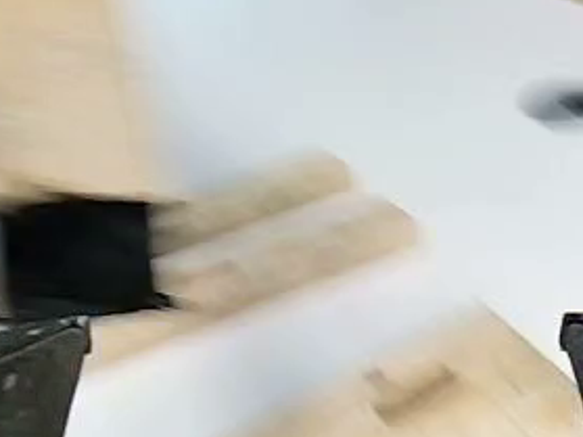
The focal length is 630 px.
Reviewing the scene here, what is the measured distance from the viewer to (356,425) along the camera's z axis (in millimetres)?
228

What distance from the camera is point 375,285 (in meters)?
0.324

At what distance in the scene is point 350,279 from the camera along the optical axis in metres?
0.330

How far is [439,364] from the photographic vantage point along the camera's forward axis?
247 millimetres

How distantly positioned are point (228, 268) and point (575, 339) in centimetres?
26.3

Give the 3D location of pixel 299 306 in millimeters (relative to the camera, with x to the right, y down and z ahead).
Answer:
(4, 45, 320)

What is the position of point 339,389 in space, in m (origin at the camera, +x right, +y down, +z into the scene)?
(0.019, 0.068, 0.244)

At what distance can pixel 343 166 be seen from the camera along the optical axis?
0.424 metres

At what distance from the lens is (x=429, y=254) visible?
1.110 ft

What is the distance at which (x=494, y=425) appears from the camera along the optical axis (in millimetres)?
218

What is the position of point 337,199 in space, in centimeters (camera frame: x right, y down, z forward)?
(2.8, -1.1, 39.1)

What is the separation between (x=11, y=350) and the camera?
0.080 metres

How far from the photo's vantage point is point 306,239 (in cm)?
36.1
